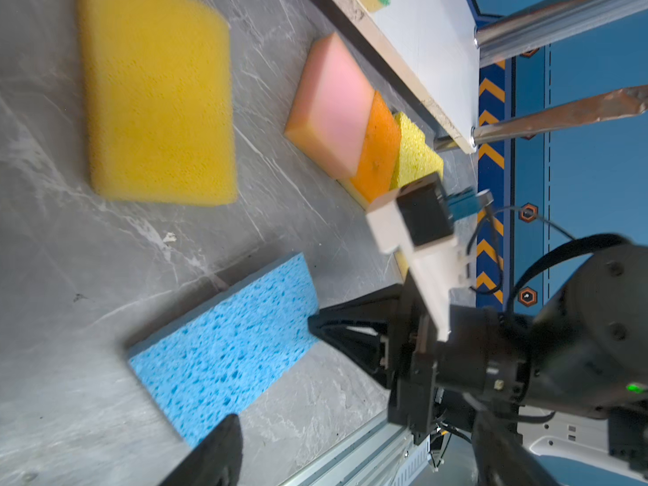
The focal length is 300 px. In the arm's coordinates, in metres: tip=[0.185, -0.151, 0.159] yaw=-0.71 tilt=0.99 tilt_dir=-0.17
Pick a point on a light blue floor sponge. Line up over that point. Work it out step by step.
Light blue floor sponge: pixel (214, 358)
Going straight down, the gripper lands at: (172, 351)
Error right in the image ≈ 0.024 m
Error up in the image ≈ -0.010 m
Image right, in the arm's axes = (cos(yaw), sin(yaw)) = (cos(-0.71), sin(-0.71)) = (0.758, -0.652)
Image up, in the arm's axes = (-sin(yaw), cos(yaw)) = (0.652, 0.758)
Move = error right · image right + error up · image up = 0.024 · (0.758, -0.652) + (-0.010) · (0.652, 0.758) = (0.012, -0.023) m
New position = tip + move = (0.185, -0.151) + (0.012, -0.023) = (0.197, -0.174) m
Length of the move = √(0.012² + (-0.023)²) = 0.026 m
Lined up before moving (within 0.02 m)? 0.026 ≥ 0.02, so no
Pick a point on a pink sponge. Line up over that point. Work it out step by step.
Pink sponge: pixel (332, 104)
Going straight down, the gripper lands at: (172, 351)
Error right in the image ≈ 0.128 m
Error up in the image ≈ 0.178 m
Image right, in the arm's axes = (cos(yaw), sin(yaw)) = (cos(-0.71), sin(-0.71)) = (0.758, -0.652)
Image up, in the arm's axes = (-sin(yaw), cos(yaw)) = (0.652, 0.758)
Move = error right · image right + error up · image up = 0.128 · (0.758, -0.652) + 0.178 · (0.652, 0.758) = (0.213, 0.051) m
New position = tip + move = (0.185, -0.151) + (0.213, 0.051) = (0.398, -0.100) m
Length of the move = √(0.213² + 0.051²) = 0.219 m
Lined up before moving (within 0.02 m)? 0.219 ≥ 0.02, so no
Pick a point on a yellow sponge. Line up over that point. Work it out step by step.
Yellow sponge: pixel (155, 48)
Going straight down, the gripper lands at: (172, 351)
Error right in the image ≈ -0.009 m
Error up in the image ≈ 0.156 m
Image right, in the arm's axes = (cos(yaw), sin(yaw)) = (cos(-0.71), sin(-0.71)) = (0.758, -0.652)
Image up, in the arm's axes = (-sin(yaw), cos(yaw)) = (0.652, 0.758)
Move = error right · image right + error up · image up = -0.009 · (0.758, -0.652) + 0.156 · (0.652, 0.758) = (0.095, 0.124) m
New position = tip + move = (0.185, -0.151) + (0.095, 0.124) = (0.280, -0.027) m
Length of the move = √(0.095² + 0.124²) = 0.156 m
Lined up before moving (within 0.02 m)? 0.156 ≥ 0.02, so no
